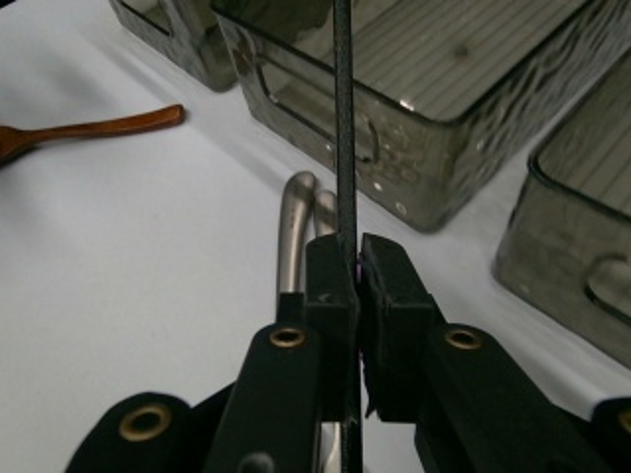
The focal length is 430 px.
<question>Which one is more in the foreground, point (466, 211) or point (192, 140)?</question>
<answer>point (466, 211)</answer>
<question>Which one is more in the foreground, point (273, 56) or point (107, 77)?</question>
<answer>point (273, 56)</answer>
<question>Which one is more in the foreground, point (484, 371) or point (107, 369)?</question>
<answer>point (484, 371)</answer>
